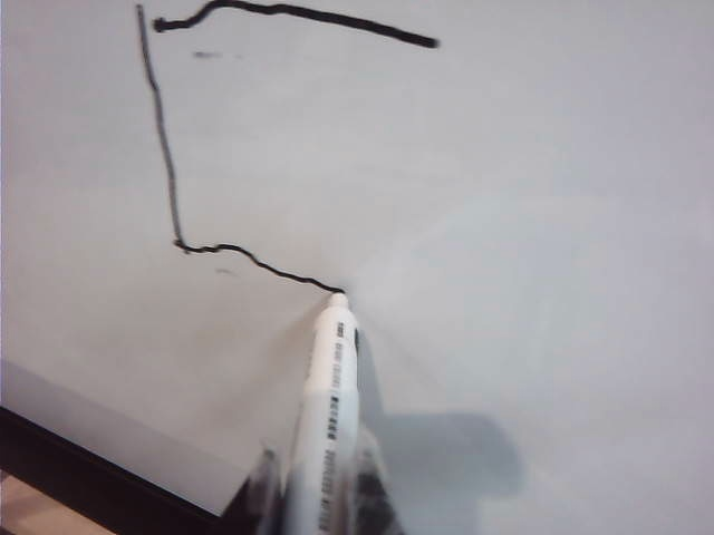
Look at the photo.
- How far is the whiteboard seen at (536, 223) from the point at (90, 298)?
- 8.9 inches.
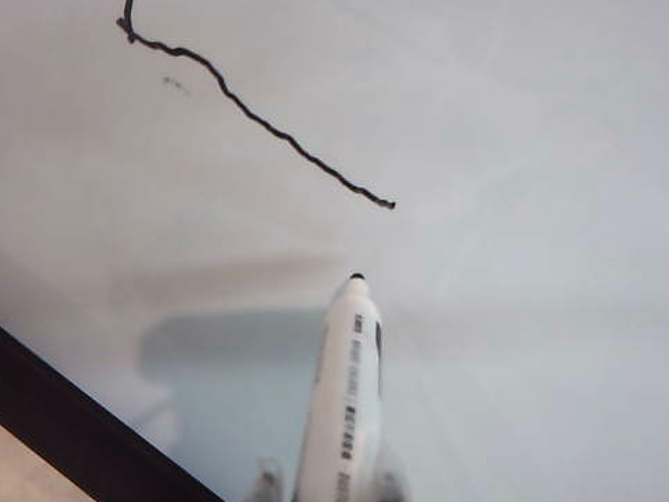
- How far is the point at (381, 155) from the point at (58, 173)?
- 5.6 inches.
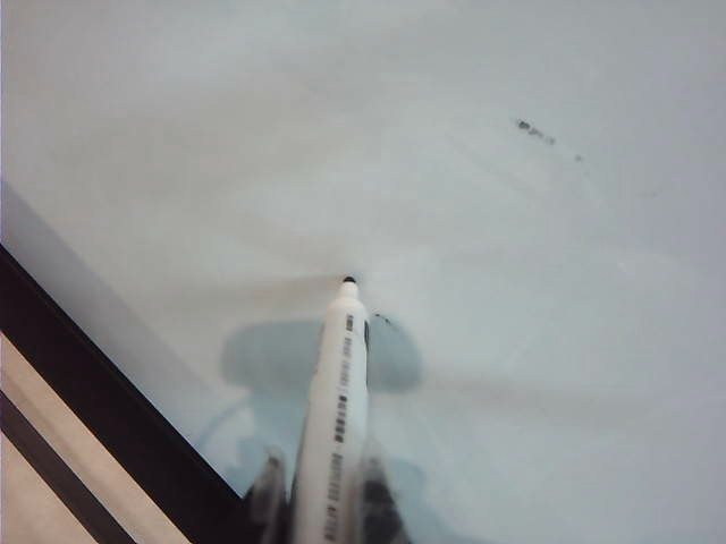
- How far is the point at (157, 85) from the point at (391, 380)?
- 5.9 inches.
